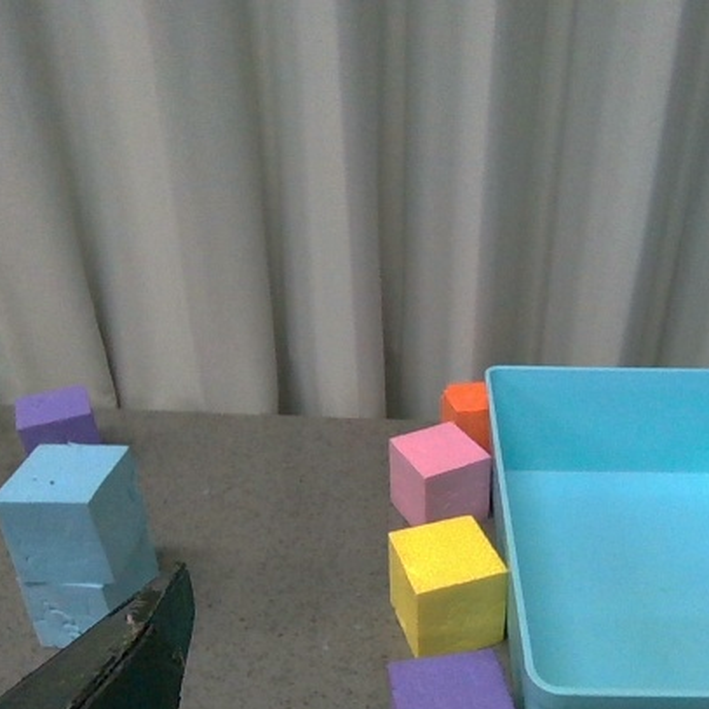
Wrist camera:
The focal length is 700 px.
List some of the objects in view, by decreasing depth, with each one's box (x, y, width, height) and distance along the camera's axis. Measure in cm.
orange cube: [441, 382, 50, 71]; 59.1 cm
purple cube: [16, 385, 85, 70]; 58.3 cm
pink cube: [388, 422, 103, 104]; 50.5 cm
light blue cube: [19, 538, 140, 110]; 42.6 cm
yellow cube: [388, 516, 121, 141]; 40.6 cm

